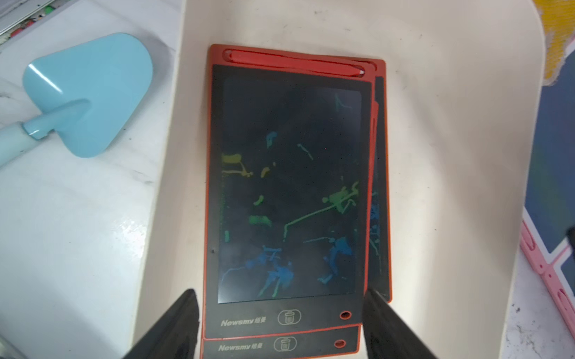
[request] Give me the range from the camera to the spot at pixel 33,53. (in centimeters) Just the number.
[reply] 16.6
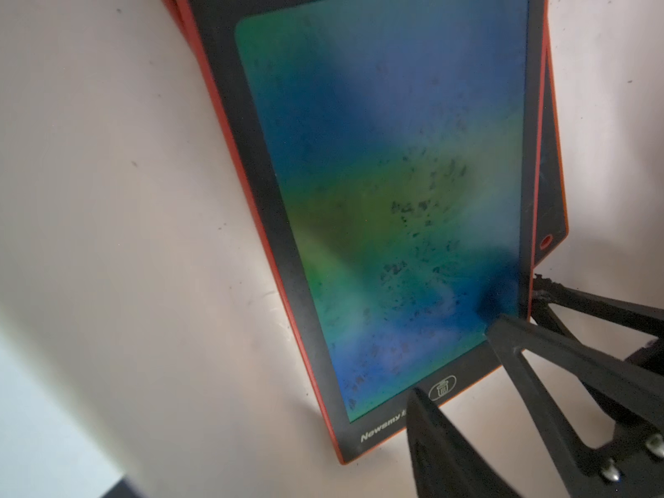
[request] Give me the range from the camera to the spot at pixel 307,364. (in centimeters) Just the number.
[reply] 12.9
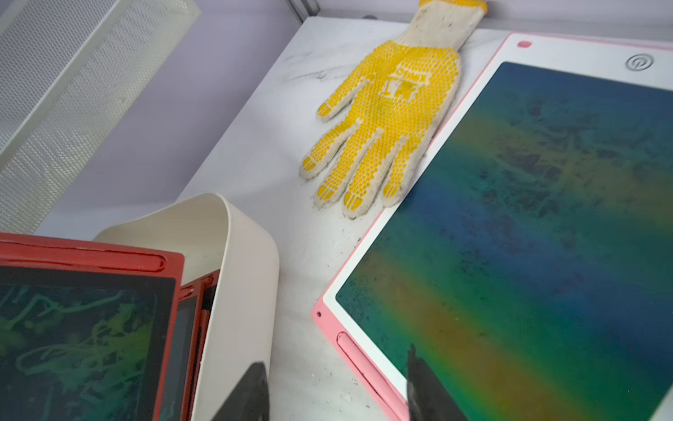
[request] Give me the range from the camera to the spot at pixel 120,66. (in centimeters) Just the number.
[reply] 26.7
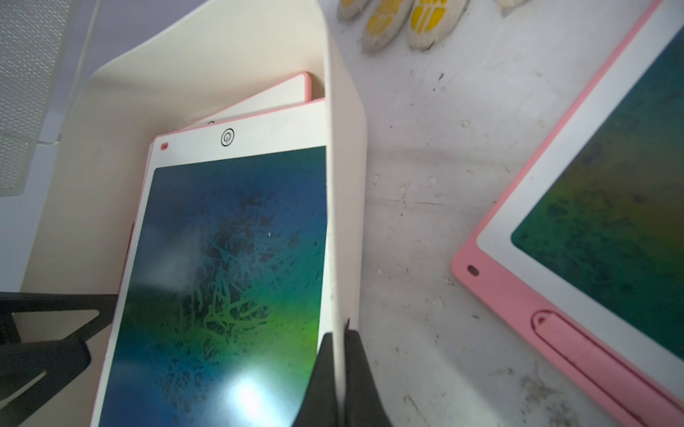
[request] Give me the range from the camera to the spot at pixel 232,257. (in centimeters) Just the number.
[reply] 14.9
